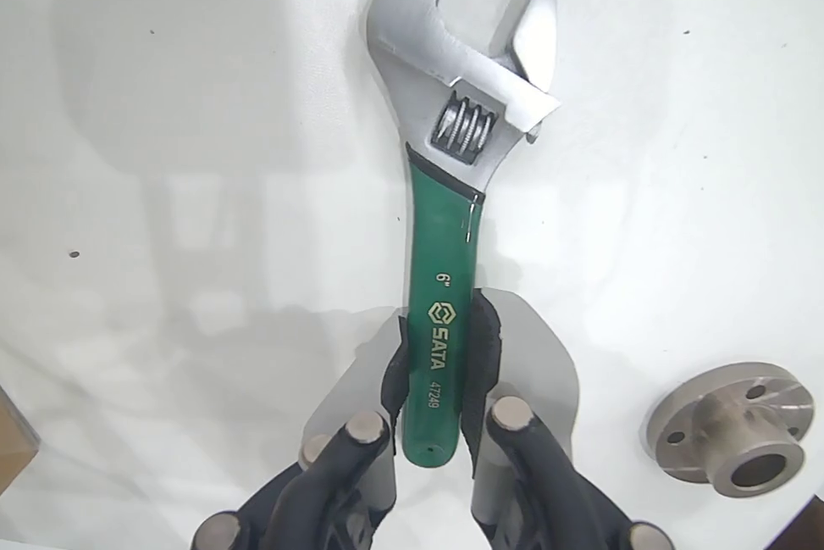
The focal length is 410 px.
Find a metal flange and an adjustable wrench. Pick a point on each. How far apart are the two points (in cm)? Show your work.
Metal flange: pixel (734, 445), depth: about 12.5 cm
Adjustable wrench: pixel (451, 172), depth: about 9.0 cm
Gap across the image: about 11.8 cm
Depth gap = 12.5 - 9.0 = 3.5 cm
Distance = sqrt(gap across the image^2 + depth gap^2) = sqrt(11.8^2 + 3.5^2) = 12.3 cm
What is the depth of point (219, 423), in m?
0.156
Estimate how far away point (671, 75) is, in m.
0.089
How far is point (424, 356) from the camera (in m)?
0.119
